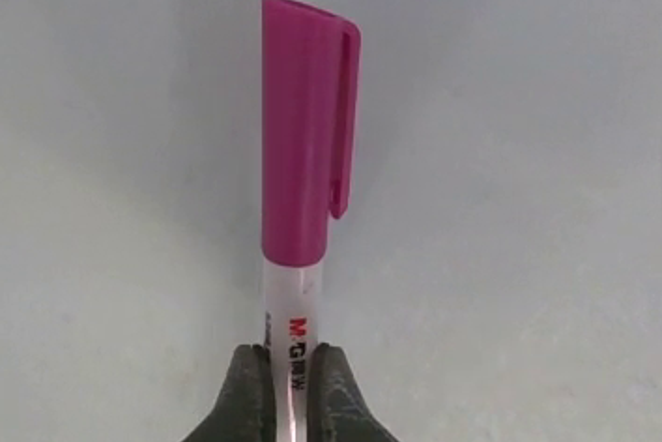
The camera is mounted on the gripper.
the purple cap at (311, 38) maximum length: 4.1 cm
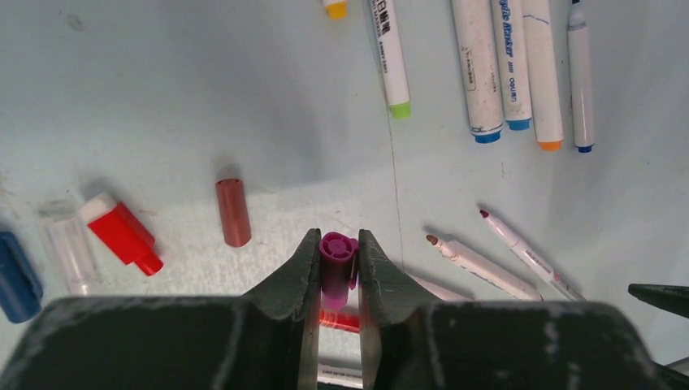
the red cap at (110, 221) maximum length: 4.0 cm
